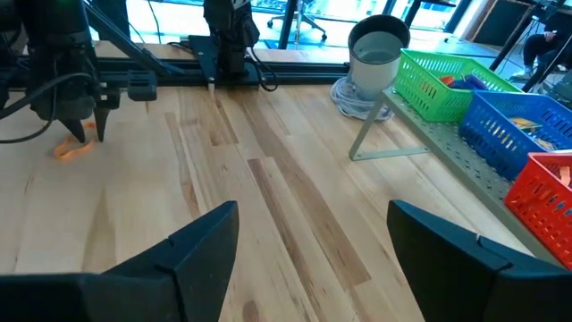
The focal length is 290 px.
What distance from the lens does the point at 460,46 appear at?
4.059 metres

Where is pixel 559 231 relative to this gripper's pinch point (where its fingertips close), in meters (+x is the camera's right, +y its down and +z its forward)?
(0.223, 0.044, 0.141)

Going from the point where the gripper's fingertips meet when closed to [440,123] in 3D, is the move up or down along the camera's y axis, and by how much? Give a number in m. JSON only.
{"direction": "up", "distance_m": 0.069}

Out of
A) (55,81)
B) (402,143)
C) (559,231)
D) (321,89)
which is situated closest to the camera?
(559,231)

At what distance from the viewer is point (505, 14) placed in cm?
401.1

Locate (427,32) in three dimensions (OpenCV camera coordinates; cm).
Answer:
(199.0, -187.7, 421.5)

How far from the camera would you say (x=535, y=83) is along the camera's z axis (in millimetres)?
2939

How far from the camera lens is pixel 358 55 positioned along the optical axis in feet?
1.931

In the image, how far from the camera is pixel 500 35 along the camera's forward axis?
417.8 cm

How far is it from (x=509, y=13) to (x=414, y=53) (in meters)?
4.950

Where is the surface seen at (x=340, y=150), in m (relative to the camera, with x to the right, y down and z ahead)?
(0.088, -0.018, 0.532)

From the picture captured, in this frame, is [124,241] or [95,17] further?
[95,17]

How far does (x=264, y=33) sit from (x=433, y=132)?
10.030 feet

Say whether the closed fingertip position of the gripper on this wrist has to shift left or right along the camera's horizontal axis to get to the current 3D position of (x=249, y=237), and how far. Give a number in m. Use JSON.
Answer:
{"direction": "left", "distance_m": 0.063}

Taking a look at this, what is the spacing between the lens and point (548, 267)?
60 millimetres

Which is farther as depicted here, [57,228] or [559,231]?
[57,228]

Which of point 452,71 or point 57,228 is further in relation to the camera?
point 452,71

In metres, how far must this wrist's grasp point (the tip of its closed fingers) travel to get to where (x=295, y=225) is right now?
0.286

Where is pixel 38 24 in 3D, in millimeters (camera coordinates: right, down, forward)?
(-257, -137, 290)

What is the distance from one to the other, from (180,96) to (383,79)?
1.259ft

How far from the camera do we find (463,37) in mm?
4292

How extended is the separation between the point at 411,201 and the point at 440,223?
16.68 inches

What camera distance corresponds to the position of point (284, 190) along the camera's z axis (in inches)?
16.85

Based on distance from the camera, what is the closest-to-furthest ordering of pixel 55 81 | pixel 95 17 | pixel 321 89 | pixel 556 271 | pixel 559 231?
pixel 556 271, pixel 559 231, pixel 55 81, pixel 95 17, pixel 321 89

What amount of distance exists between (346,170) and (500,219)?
0.784 feet

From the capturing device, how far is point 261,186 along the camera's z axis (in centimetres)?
42.4
